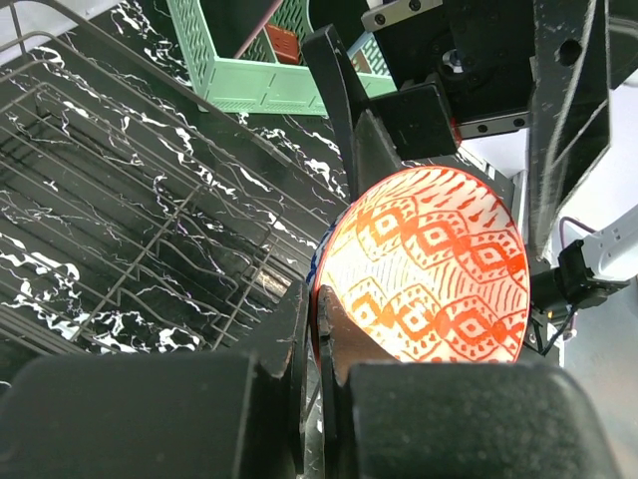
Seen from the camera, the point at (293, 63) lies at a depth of 558 millimetres.
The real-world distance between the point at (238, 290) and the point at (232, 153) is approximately 189 millimetres.
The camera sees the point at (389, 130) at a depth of 246 millimetres.
